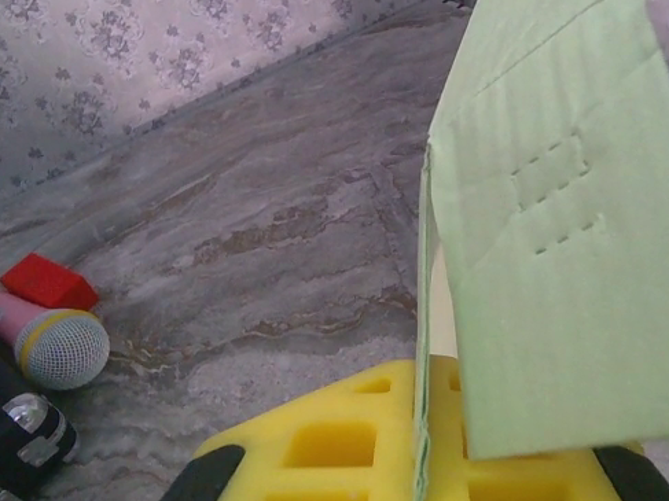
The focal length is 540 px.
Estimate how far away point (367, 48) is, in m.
0.689
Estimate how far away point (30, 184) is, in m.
0.547
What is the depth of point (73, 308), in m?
0.397
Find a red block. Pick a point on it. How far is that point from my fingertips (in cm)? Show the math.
Where the fingertips would meet: pixel (415, 390), depth ~ 9.3 cm
Red block: pixel (47, 280), depth ~ 39.7 cm
Ahead = object depth - fingertip depth = 39.7 - 9.3 = 30.4 cm
Right of the fingertips ~ -27.0 cm
Down from the fingertips ~ 3.4 cm
Straight-line distance = sqrt(ahead**2 + right**2 + down**2) = sqrt(30.4**2 + (-27.0)**2 + 3.4**2) = 40.8 cm
